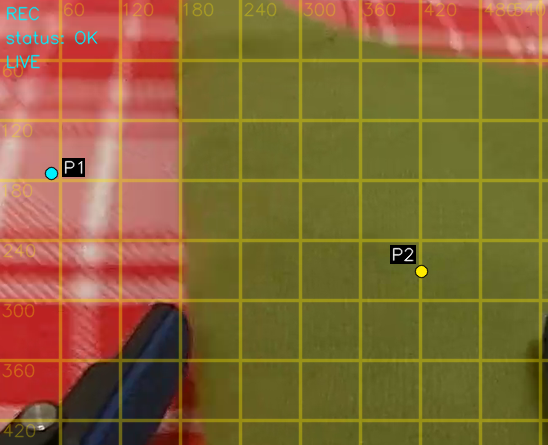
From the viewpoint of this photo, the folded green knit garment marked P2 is 145 mm away.
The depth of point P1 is 158 mm.
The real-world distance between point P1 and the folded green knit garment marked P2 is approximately 121 mm.
